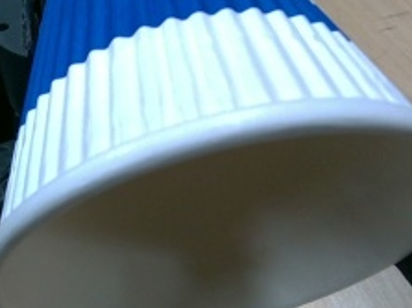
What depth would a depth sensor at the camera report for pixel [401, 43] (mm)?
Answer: 352 mm.
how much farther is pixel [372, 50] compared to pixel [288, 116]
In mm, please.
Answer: 309 mm.
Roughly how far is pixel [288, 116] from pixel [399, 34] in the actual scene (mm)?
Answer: 372 mm.
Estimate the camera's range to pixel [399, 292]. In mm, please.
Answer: 204 mm.
